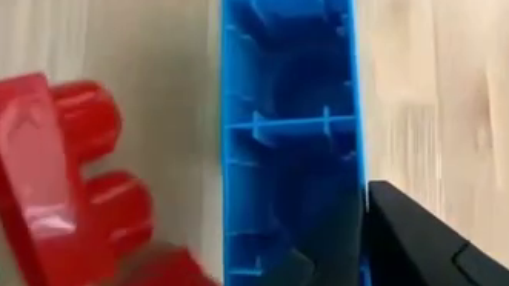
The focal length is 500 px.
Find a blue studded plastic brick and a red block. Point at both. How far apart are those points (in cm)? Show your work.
Blue studded plastic brick: pixel (305, 43), depth ≈ 14.0 cm
Red block: pixel (42, 128), depth ≈ 14.1 cm
Difference across the image ≈ 7.8 cm
Depth difference = 14.1 - 14.0 = 0.1 cm
Distance = sqrt(difference across the image^2 + depth difference^2) = sqrt(7.8^2 + 0.1^2) = 7.8 cm
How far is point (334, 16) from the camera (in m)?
0.130
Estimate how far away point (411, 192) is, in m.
0.262
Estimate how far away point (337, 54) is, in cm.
13.8
